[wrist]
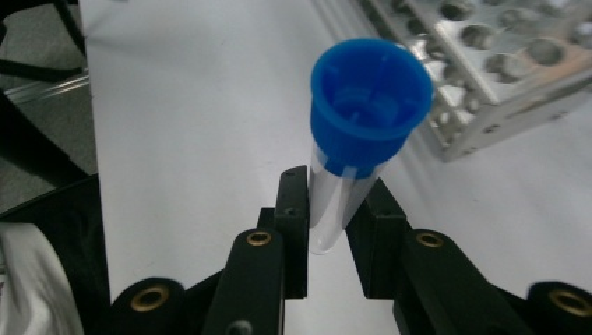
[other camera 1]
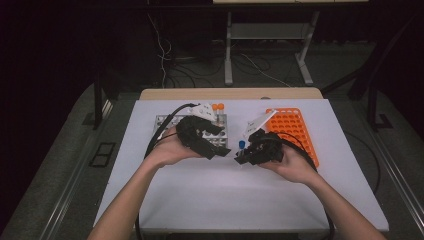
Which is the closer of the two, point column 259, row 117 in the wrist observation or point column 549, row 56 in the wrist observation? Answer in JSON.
{"estimate": "point column 549, row 56 in the wrist observation"}

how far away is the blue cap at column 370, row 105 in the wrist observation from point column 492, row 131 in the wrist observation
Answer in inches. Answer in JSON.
{"estimate_in": 6.8}

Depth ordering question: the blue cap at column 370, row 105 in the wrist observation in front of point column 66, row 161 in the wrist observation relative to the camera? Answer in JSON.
{"estimate": true}

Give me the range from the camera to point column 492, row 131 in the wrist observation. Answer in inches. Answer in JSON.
{"estimate_in": 7.4}

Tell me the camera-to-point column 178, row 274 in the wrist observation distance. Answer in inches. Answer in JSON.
{"estimate_in": 8.2}

